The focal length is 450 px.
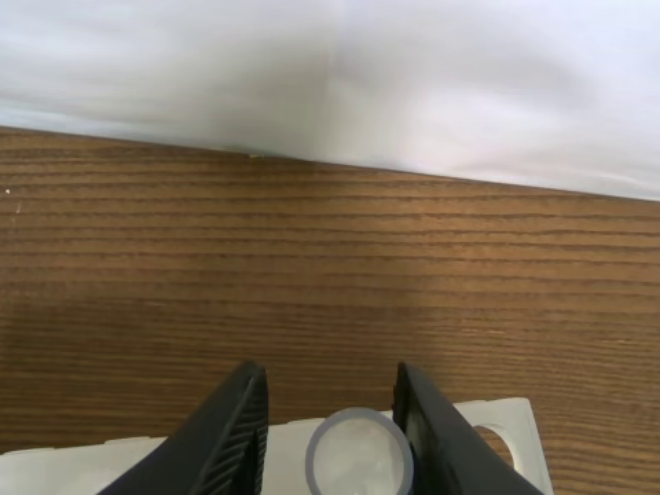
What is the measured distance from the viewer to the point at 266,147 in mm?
241

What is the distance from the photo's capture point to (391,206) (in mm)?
242

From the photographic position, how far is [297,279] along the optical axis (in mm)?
219

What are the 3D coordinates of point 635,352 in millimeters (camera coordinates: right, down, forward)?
(153, 53, 225)

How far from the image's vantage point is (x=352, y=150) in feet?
0.787

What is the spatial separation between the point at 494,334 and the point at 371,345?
6.1cm

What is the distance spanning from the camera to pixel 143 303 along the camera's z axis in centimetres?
20.5

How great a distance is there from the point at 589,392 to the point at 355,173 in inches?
6.26

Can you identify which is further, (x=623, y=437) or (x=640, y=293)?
(x=640, y=293)

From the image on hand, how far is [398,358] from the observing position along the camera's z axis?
0.685 ft

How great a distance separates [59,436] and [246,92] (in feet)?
0.542

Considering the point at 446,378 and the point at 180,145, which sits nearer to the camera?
the point at 446,378

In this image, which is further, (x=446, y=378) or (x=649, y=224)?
(x=649, y=224)

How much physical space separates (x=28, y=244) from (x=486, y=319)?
0.223 metres

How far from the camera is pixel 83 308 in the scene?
201 mm

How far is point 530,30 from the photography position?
0.170 meters

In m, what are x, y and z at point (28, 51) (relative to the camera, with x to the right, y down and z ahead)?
(-0.128, -0.083, 0.189)
